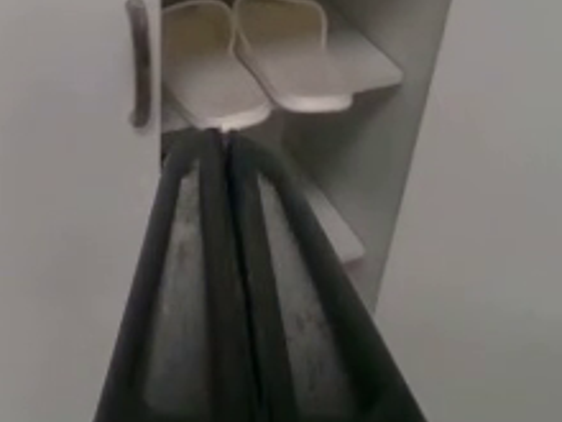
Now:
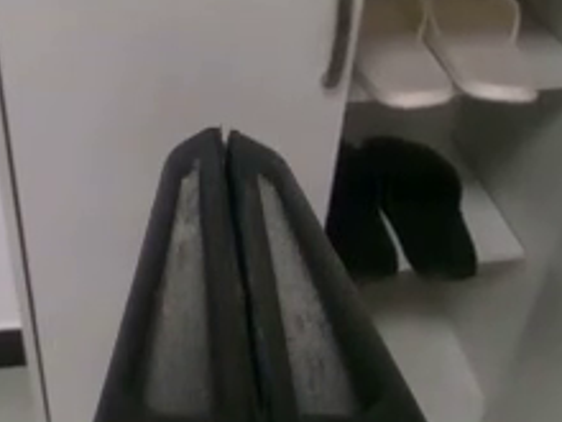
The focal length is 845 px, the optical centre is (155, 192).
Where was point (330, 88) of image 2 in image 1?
[140, 126]
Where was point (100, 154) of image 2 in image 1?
out of view
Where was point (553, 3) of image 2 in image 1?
[357, 3]
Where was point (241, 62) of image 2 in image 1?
[41, 111]
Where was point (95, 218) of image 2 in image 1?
out of view
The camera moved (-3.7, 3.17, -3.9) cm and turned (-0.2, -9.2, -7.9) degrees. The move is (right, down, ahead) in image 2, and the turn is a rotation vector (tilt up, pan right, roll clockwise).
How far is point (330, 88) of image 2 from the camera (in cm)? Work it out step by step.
Match in image 1: (140, 126)
Lens distortion: small
Without the rotation = (140, 126) rotated by (0.2, 9.2, 7.9) degrees = (286, 130)
Shift in x = 286 − 330 = -44 px
Pixels from centre = 286 − 155 = 131 px
Depth = (focal length × move right − pixels from centre × move ahead) / shift = (845 × (-3.7) − 131 × (-3.9)) / (-44) = (-3126.5 − (-510.9)) / (-44) = -2615.6 / (-44) = 59.4 cm
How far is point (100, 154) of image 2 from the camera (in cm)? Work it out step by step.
Match in image 1: out of view, so can't triangulate
Depth by eye ≈ 60.5 cm
